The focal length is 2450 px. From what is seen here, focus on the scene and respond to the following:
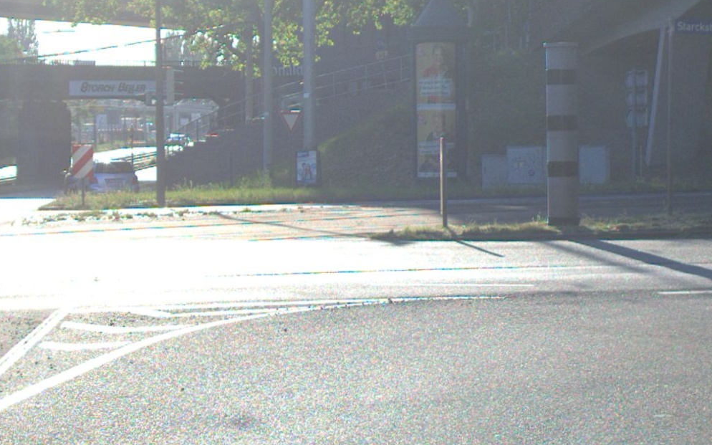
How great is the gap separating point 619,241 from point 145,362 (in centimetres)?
1533

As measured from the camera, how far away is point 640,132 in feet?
248

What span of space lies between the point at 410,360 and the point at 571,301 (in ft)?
17.6

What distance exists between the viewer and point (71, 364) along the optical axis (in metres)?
15.7

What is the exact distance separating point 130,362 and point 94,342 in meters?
1.60

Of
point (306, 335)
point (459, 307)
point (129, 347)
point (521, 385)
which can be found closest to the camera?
point (521, 385)

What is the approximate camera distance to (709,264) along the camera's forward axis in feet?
86.2

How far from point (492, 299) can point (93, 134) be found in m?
36.6

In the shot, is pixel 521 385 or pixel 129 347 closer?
pixel 521 385

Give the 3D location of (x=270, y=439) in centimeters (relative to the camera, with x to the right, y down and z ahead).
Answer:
(-42, 106, 1205)

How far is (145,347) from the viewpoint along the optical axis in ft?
55.3

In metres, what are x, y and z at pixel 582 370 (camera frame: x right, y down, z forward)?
(1.43, 0.93, 15.56)

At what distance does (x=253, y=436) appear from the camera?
39.9 ft

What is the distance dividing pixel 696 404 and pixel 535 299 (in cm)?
726

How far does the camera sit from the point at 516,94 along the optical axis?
7537 centimetres

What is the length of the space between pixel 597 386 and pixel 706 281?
9456mm

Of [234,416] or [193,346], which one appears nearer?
[234,416]

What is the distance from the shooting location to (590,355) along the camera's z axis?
654 inches

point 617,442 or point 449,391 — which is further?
point 449,391

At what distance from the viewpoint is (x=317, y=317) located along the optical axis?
64.0ft

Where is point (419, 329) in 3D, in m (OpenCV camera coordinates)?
(0.48, 0.80, 18.47)

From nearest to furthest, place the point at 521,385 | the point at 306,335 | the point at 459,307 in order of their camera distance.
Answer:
the point at 521,385
the point at 306,335
the point at 459,307

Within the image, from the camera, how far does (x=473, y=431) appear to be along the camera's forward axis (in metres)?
12.5
